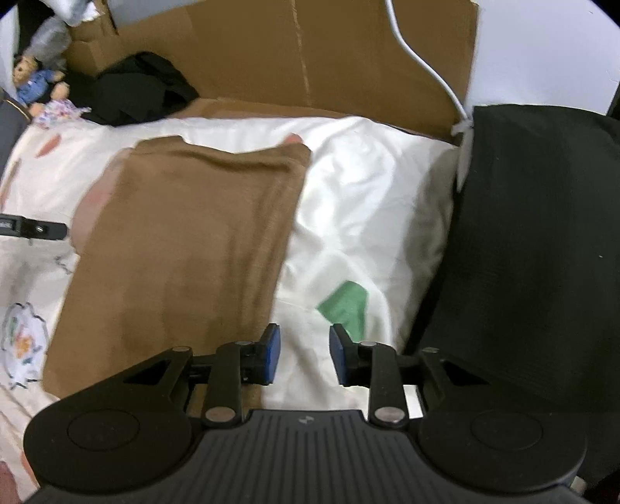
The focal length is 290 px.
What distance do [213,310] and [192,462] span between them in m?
0.189

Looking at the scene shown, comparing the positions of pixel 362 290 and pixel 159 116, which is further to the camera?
pixel 159 116

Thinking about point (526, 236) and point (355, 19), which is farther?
point (355, 19)

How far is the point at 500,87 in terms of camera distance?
24.2 centimetres

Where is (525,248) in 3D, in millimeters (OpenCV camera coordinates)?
(130, -8, 138)

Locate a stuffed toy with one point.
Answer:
(35,81)

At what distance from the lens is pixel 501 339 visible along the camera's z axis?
14.4cm

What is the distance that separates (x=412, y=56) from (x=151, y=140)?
0.346 meters

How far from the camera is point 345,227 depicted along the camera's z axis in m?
0.275

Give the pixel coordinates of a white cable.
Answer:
(426, 66)

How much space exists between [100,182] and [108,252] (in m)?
0.203

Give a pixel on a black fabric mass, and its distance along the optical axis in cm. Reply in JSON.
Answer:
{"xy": [543, 252], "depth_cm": 13.3}

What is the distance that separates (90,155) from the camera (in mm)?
425

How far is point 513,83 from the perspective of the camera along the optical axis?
22.7 cm

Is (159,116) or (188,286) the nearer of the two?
(188,286)

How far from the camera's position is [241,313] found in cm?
21.5

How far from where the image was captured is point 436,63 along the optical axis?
255 mm

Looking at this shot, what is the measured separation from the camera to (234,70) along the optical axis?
0.408 meters

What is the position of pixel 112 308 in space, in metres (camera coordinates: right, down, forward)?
(-0.195, 0.046, 0.232)

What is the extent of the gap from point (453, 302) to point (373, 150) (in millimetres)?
209
